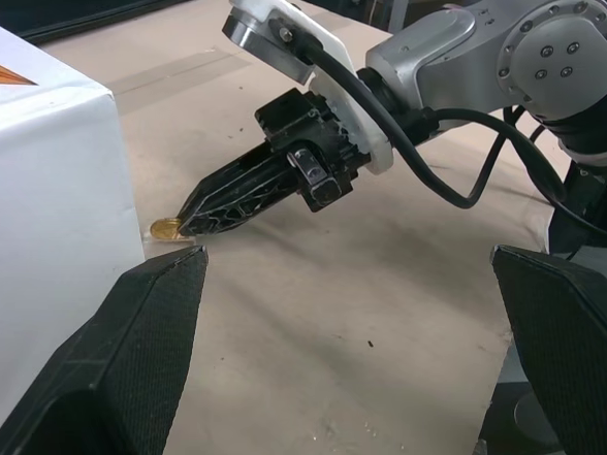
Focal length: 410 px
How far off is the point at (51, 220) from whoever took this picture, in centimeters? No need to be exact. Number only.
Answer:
10
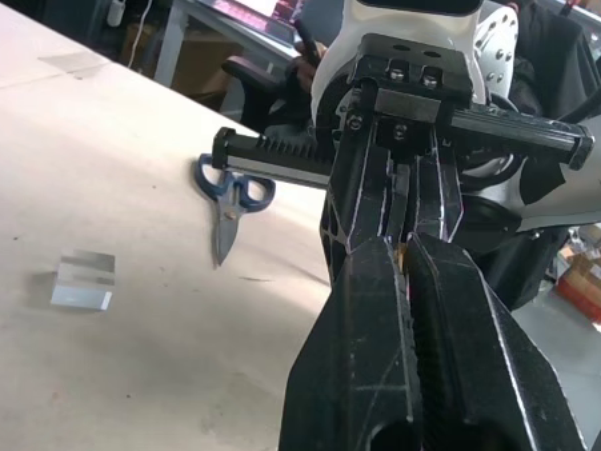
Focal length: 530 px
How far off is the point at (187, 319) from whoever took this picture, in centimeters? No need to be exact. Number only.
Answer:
31
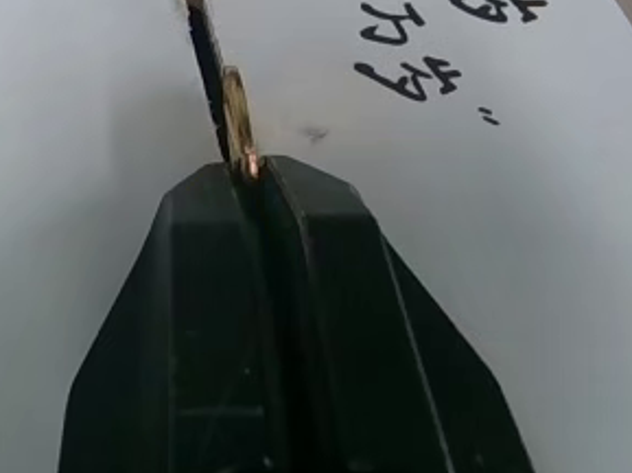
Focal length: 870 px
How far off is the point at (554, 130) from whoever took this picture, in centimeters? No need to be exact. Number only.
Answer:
13
